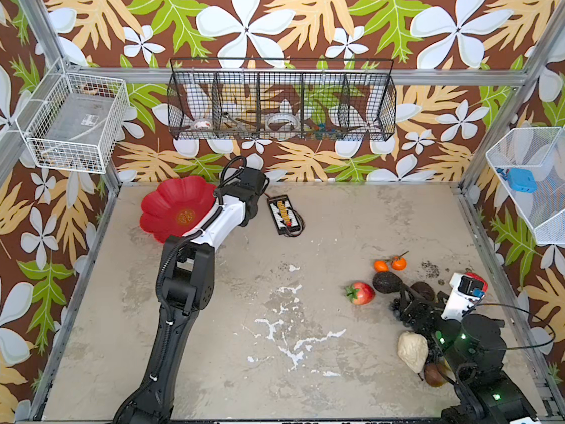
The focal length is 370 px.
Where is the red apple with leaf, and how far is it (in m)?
(359, 293), 0.930 m
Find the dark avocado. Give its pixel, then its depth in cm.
(386, 282), 94.3 cm
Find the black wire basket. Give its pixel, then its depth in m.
(314, 100), 0.993 m
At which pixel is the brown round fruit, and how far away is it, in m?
(435, 377), 0.804 m
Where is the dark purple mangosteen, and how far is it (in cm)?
(422, 288), 93.2 cm
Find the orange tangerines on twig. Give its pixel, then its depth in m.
(398, 262), 1.012 m
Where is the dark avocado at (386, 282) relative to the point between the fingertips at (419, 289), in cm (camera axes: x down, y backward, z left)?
0.8, -14.6, 2.7
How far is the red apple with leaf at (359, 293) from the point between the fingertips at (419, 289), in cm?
16.9
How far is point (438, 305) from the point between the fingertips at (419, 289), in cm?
9.4
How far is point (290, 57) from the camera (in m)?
0.926
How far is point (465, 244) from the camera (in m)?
1.079
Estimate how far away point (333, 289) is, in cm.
98.5
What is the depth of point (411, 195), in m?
1.215
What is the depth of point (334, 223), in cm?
114.1
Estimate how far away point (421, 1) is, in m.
0.822
